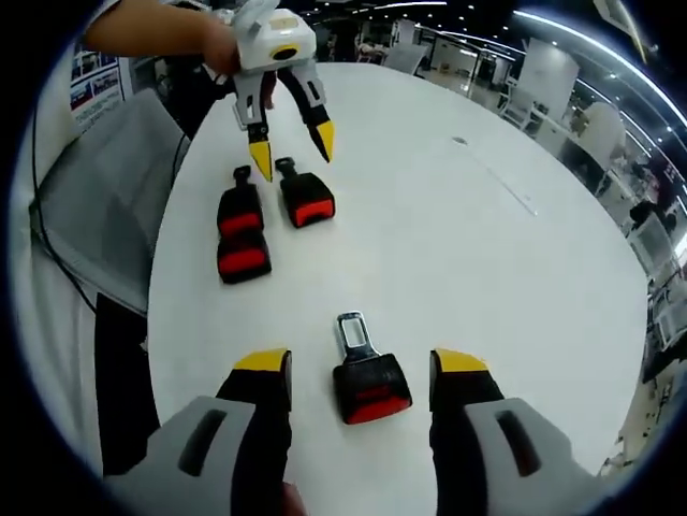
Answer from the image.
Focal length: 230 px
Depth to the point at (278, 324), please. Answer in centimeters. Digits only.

18.4

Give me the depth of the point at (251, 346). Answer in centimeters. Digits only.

16.9

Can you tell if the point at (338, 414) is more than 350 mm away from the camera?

No.

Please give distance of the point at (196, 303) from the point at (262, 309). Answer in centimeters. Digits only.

7.2

